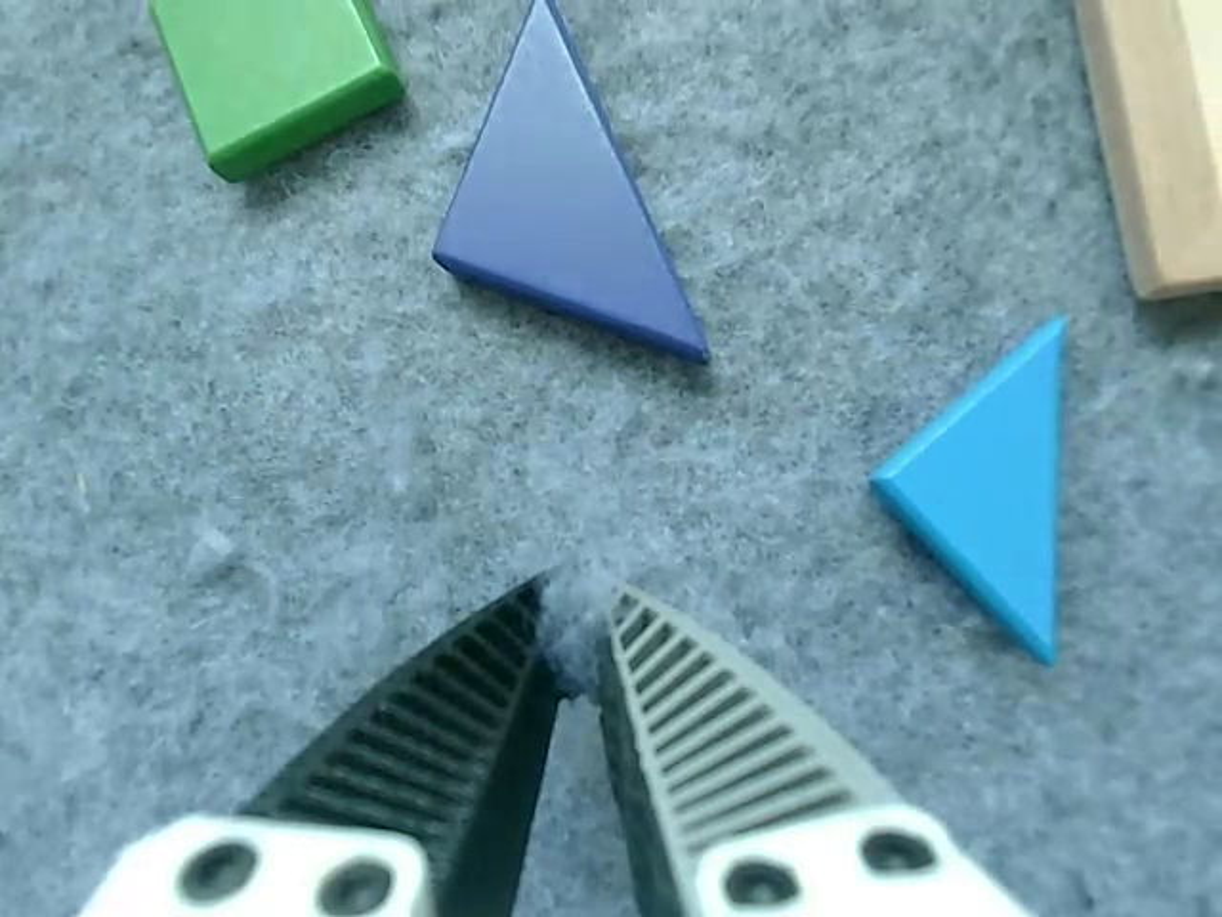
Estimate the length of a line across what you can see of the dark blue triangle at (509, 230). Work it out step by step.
True span ~ 3.2 cm
Edge pixels: (438, 263), (631, 176)
Apparent span = sqrt((631 - 438)**2 + (263 - 176)**2) = 212 px
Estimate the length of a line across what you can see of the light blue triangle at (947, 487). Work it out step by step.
True span ~ 2.4 cm
Edge pixels: (873, 485), (1058, 490)
Apparent span = sqrt((1058 - 873)**2 + (490 - 485)**2) = 185 px
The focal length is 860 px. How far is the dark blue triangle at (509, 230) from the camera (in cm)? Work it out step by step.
Distance = focal length * true span / apparent span = 860 * 3.2 / 212 = 13.0 cm
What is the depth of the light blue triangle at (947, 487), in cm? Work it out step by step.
Distance = focal length * true span / apparent span = 860 * 2.4 / 185 = 11.2 cm
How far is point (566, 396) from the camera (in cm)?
13.7
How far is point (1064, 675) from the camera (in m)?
0.122
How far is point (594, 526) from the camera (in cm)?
13.5
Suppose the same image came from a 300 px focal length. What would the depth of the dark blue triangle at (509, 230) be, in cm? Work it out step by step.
Distance = focal length * true span / apparent span = 300 * 3.2 / 212 = 4.5 cm
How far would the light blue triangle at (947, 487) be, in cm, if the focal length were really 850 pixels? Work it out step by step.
Distance = focal length * true span / apparent span = 850 * 2.4 / 185 = 11.0 cm
